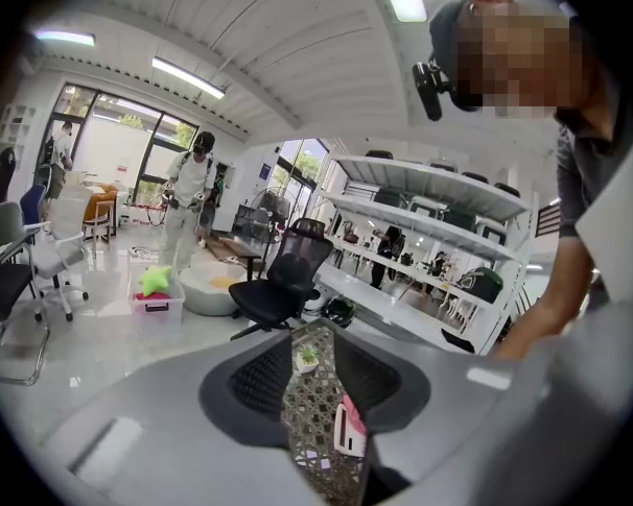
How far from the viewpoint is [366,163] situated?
1.41 meters

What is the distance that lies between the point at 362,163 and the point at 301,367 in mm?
1713

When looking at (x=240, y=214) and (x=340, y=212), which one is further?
(x=240, y=214)

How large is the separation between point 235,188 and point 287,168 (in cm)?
242.4

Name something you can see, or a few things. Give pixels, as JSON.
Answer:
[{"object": "cloth", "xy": [355, 415]}, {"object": "calculator", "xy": [344, 436]}]

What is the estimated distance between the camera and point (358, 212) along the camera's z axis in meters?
1.93

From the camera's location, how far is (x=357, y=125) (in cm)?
191.5

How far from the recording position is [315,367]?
463mm

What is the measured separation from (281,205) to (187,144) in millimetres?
3239

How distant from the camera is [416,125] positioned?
1473 millimetres

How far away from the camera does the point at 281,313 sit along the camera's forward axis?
1.02 m

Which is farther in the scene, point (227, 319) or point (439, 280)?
point (227, 319)

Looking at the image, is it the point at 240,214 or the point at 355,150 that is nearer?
the point at 240,214

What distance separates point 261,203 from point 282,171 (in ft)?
5.51

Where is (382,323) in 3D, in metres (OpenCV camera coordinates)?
(0.783, 0.837, 1.683)

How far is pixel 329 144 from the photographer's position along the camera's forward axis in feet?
21.07

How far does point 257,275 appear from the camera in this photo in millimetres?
2378

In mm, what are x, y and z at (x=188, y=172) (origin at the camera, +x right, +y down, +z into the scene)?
(-1250, -795, 1184)
